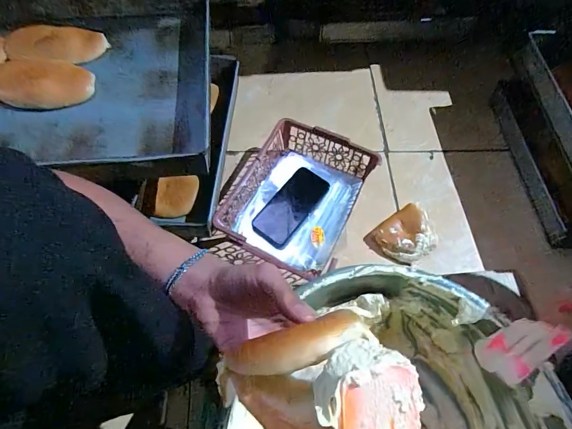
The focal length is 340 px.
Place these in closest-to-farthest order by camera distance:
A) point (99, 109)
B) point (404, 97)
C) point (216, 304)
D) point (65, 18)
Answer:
point (216, 304), point (99, 109), point (65, 18), point (404, 97)

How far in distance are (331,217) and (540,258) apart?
1.360 ft

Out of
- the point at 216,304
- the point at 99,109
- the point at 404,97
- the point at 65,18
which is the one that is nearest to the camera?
the point at 216,304

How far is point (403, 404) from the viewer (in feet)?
0.643

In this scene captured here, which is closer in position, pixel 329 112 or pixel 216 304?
pixel 216 304

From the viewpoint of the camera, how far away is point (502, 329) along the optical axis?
0.426 meters

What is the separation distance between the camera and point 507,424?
1.493 feet

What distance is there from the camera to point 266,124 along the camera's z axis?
74.7cm

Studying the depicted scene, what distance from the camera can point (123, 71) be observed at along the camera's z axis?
0.624 meters

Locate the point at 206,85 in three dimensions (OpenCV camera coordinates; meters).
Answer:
(-0.138, -0.227, 0.590)

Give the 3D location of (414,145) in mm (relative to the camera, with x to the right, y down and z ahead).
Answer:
(306, -165, 796)

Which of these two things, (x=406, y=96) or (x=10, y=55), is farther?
(x=406, y=96)

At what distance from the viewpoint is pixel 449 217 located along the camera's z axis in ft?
2.330

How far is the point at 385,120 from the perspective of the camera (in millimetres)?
841

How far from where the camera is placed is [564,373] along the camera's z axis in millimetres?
556

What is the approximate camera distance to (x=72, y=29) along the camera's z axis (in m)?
0.647

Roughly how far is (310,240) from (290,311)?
41.2 centimetres

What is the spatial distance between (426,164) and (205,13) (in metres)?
0.563

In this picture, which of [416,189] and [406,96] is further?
[406,96]

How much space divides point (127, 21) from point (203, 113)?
305 millimetres

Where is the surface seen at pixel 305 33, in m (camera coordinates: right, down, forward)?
(0.055, -0.507, 0.934)

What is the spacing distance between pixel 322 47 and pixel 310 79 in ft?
0.487

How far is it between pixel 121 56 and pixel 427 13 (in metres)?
0.730
